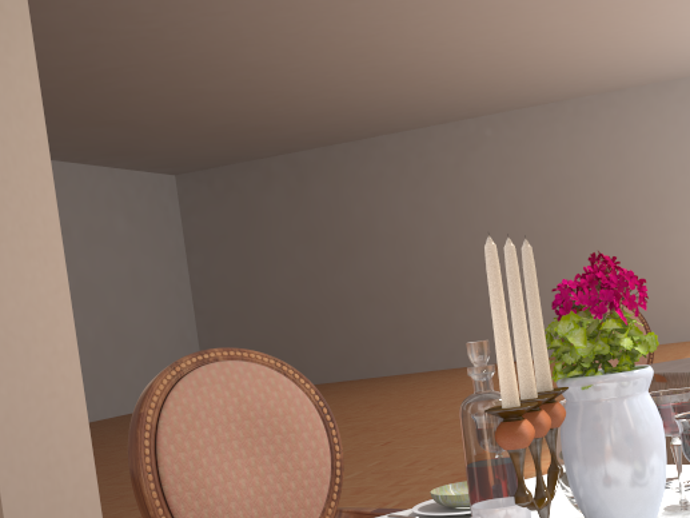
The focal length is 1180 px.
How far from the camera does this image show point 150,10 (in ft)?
36.3

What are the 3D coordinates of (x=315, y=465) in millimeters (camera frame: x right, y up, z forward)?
(-52, -361, 2056)

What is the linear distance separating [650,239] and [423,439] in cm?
1031

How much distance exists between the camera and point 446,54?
14.4m

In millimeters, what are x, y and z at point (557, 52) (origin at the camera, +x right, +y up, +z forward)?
(2686, 2596, 15083)

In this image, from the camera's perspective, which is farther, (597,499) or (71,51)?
(71,51)

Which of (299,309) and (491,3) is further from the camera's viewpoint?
(299,309)

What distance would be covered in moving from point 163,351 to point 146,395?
18605 millimetres

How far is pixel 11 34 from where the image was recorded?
5.49 metres

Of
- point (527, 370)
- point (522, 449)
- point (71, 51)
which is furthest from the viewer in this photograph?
point (71, 51)

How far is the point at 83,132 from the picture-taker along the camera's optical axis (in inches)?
650

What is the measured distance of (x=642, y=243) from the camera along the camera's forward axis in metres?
18.3

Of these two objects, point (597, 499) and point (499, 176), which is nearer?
point (597, 499)

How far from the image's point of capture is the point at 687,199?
59.0 feet

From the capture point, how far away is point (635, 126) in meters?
18.3

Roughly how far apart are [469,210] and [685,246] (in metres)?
3.54

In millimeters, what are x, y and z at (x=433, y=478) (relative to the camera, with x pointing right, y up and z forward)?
(506, -1263, 6727)

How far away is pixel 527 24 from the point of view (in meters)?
13.4

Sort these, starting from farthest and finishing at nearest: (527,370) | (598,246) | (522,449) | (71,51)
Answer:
(598,246) > (71,51) > (527,370) > (522,449)

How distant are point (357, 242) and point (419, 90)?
14.2ft

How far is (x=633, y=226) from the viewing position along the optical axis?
18.3 m

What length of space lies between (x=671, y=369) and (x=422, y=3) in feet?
29.2

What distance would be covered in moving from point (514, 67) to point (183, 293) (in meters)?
8.13
